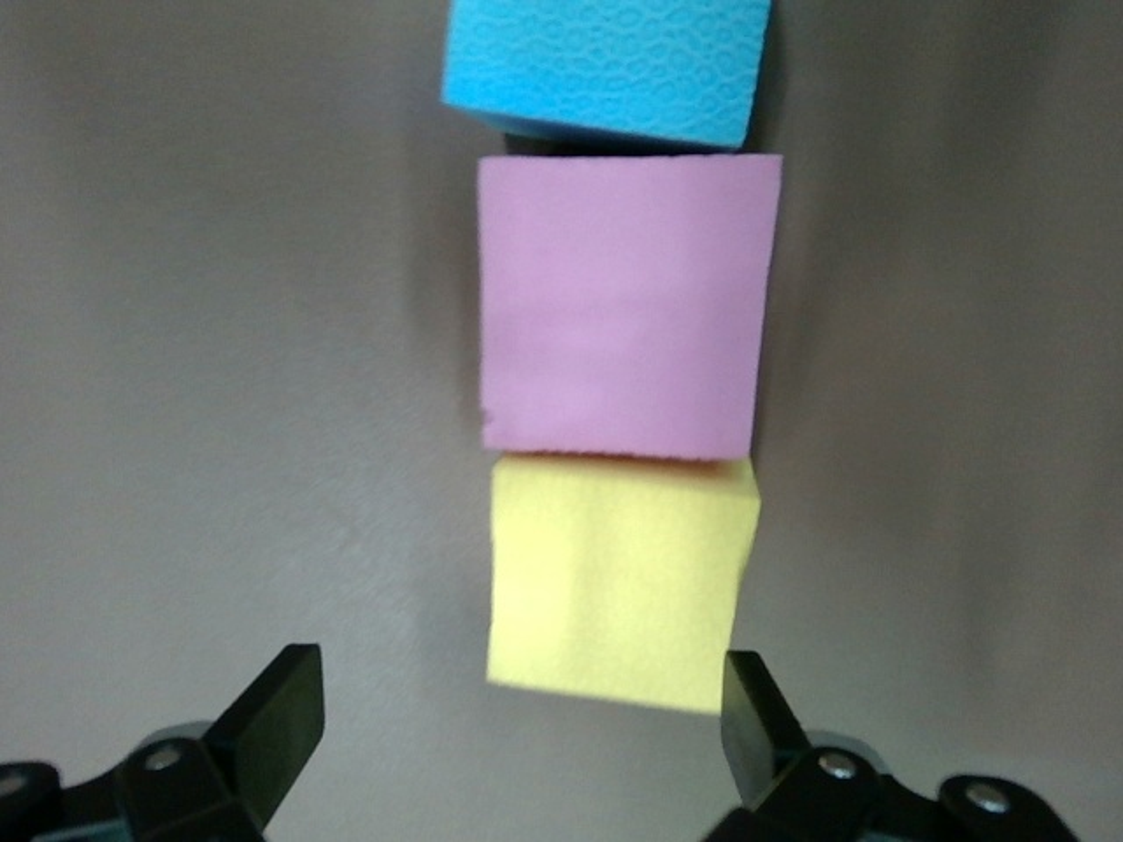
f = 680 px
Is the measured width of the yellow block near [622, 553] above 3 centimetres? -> Yes.
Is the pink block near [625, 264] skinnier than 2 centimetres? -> No.
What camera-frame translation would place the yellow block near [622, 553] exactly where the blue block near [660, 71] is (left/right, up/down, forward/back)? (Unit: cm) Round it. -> Right by 0 centimetres, up by 10 centimetres, back by 3 centimetres.
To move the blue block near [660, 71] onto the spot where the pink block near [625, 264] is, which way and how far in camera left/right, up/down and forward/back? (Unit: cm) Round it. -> Left by 1 centimetre, down by 3 centimetres, forward by 1 centimetre.
